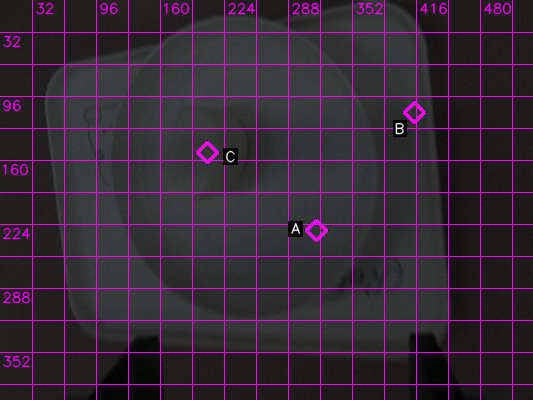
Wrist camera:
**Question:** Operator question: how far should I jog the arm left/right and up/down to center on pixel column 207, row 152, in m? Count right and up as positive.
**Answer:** [-0.057, +0.050]

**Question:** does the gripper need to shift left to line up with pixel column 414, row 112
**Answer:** no

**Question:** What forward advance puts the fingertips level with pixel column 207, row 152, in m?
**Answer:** 0.158

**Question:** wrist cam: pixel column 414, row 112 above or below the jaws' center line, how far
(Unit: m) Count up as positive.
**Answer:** +0.075

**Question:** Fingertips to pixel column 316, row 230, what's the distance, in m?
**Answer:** 0.175

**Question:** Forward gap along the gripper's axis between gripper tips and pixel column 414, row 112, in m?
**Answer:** 0.152

